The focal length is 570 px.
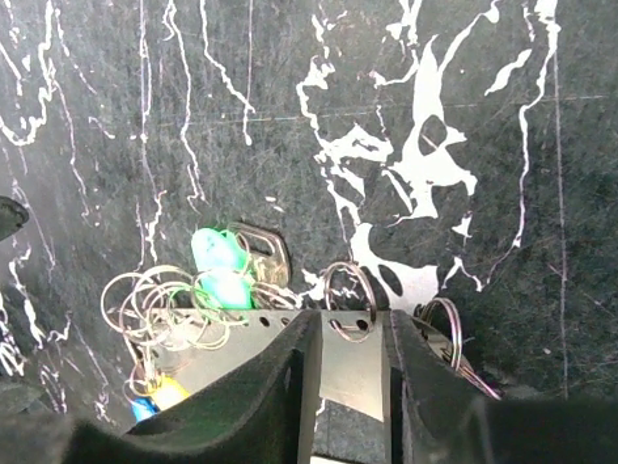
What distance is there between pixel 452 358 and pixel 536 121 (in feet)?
0.22

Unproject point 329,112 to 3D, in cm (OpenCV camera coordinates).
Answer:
(0.6, -3.0, 14.3)

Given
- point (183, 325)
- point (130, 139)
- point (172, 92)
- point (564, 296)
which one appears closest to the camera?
point (564, 296)

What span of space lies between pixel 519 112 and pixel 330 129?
0.05 metres

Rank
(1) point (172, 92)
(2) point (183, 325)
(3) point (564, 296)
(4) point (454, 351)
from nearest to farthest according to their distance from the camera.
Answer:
(3) point (564, 296), (4) point (454, 351), (1) point (172, 92), (2) point (183, 325)

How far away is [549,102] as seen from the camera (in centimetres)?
10.8

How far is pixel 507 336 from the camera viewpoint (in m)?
0.14

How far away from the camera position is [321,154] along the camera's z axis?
5.90 inches

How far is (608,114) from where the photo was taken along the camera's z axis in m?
0.10

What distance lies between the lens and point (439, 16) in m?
0.12

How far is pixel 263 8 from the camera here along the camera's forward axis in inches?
5.63

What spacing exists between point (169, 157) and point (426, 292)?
9.6 centimetres

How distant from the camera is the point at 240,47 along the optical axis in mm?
153

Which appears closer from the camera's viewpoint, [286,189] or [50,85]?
[286,189]

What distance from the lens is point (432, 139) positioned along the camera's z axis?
0.13 metres

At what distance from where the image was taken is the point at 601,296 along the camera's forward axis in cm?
11.6

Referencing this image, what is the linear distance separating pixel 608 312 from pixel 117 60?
6.26 inches

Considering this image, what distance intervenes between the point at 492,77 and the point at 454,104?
10 millimetres

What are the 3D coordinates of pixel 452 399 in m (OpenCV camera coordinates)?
(0.022, 0.025, 0.082)

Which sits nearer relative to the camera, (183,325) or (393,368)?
(393,368)

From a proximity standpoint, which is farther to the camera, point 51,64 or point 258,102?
point 51,64

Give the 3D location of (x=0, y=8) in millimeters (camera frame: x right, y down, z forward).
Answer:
(-107, -78, 215)

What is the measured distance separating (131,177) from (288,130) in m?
0.08
